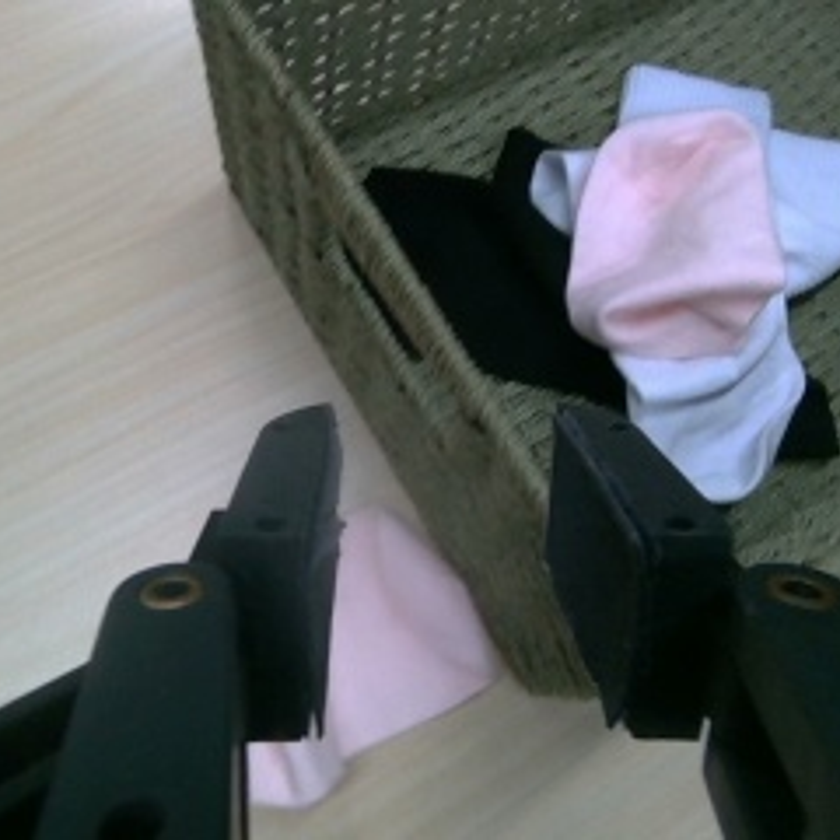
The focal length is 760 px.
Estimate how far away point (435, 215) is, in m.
0.319
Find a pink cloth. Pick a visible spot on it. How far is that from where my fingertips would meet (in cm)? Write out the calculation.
Where the fingertips would meet: at (436, 470), depth ≈ 11.4 cm
Pink cloth: at (677, 253), depth ≈ 27.5 cm
Ahead = object depth - fingertip depth = 27.5 - 11.4 = 16.1 cm
Right of the fingertips ≈ 10.1 cm
Down from the fingertips ≈ -6.8 cm
Total distance = sqrt(ahead^2 + right^2 + down^2) = sqrt(16.1^2 + 10.1^2 + (-6.8)^2) = 20.2 cm
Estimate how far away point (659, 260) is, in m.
0.281
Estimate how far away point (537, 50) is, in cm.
37.5
